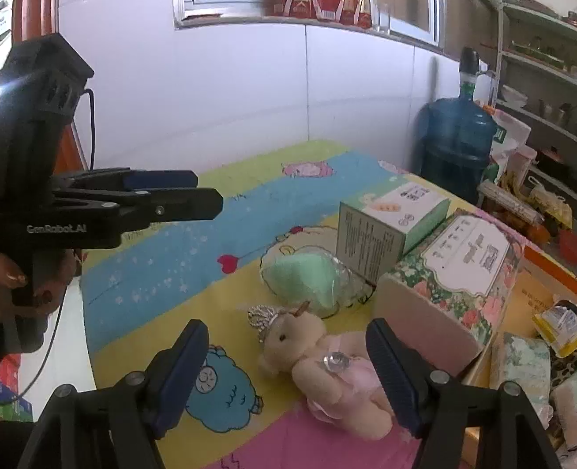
colourful cartoon cloth (x, y) = (x=248, y=225)
spatial distance pixel (x=469, y=96) to the small teddy bear at (x=327, y=366) (centimetres) = 97.1
